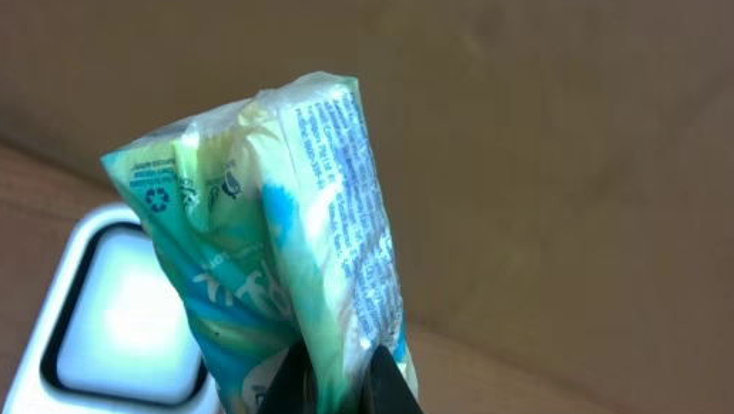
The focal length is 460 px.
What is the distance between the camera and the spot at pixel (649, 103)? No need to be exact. Approx. 21 cm.
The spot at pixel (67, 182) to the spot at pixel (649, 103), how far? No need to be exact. Approx. 36 cm.
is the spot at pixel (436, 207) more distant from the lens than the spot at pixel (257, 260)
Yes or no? Yes.
